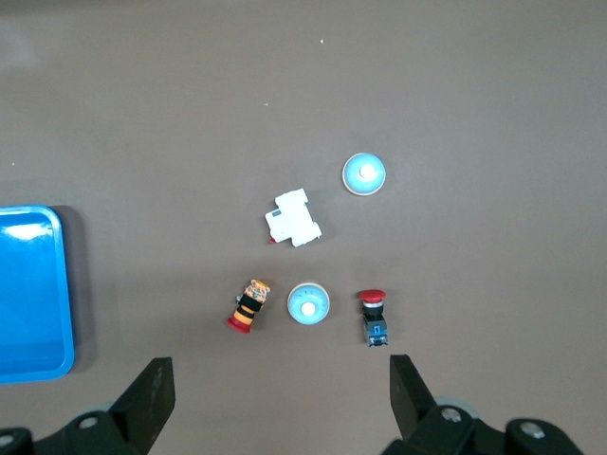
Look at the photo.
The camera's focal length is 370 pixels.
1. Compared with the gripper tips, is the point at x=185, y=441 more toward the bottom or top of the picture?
The point at x=185, y=441 is closer to the bottom edge than the gripper tips.
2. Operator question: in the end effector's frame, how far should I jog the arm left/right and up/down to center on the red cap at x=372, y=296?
You'd move 112 mm to the right and 82 mm down.
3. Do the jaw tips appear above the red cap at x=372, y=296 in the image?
No.
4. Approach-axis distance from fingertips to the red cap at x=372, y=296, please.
Something like 367 mm.
